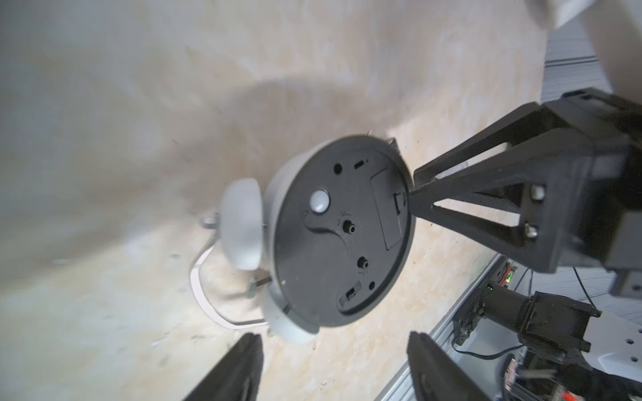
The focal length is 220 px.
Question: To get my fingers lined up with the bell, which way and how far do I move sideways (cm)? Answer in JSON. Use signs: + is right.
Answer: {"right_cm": -3.8}

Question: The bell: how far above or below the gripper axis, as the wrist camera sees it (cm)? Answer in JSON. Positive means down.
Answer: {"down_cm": -3.8}

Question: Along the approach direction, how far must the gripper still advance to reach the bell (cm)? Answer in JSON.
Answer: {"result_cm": 2.3}

